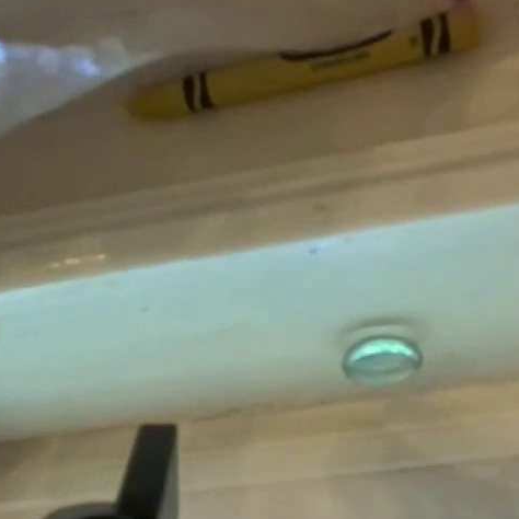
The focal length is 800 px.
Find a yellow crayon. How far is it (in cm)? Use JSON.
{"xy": [274, 75], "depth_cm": 20.1}
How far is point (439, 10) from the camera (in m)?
0.191
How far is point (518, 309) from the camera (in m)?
0.178
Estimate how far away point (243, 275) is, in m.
0.162
